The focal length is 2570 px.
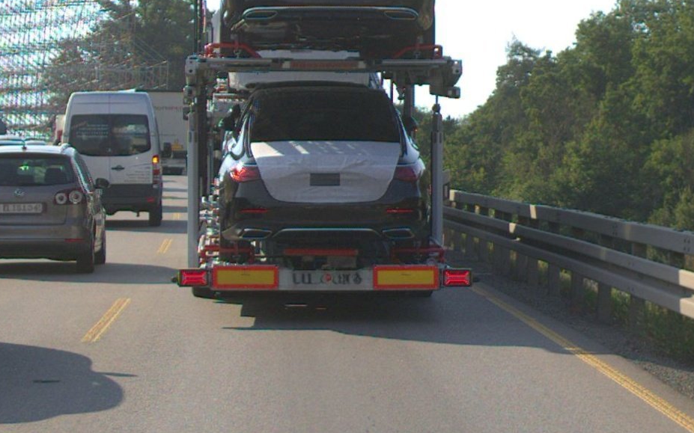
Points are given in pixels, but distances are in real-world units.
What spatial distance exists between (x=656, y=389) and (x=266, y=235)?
618 centimetres

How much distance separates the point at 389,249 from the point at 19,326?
3.64m

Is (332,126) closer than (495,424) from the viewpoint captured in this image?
No

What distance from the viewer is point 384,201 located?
21547 mm

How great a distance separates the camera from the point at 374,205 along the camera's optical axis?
2161 centimetres

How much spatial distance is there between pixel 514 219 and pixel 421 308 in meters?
7.84

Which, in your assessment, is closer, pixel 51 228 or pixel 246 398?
pixel 246 398

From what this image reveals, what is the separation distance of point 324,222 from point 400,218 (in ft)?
2.31

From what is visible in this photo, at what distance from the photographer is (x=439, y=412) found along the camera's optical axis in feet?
48.9

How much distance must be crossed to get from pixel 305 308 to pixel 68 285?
464cm

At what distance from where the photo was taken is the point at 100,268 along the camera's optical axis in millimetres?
31045

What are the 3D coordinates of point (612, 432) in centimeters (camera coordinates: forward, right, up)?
(1395, 144, -117)

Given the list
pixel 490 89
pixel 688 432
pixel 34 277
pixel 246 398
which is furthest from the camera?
pixel 34 277

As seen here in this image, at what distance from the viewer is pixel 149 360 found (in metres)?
18.5

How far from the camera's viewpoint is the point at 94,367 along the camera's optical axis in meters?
17.7

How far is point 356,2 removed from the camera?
69.9 ft

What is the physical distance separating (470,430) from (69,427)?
220 cm

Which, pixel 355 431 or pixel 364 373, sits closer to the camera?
pixel 355 431

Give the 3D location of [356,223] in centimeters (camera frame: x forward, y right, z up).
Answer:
(2336, 9, -6)

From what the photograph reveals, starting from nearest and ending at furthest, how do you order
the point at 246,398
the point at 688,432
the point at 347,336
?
the point at 688,432 → the point at 246,398 → the point at 347,336

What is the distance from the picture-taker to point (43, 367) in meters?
17.7

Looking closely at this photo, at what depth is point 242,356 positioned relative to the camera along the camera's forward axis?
18.7 m

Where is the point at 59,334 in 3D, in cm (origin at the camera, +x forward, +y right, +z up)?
(2092, -234, -96)
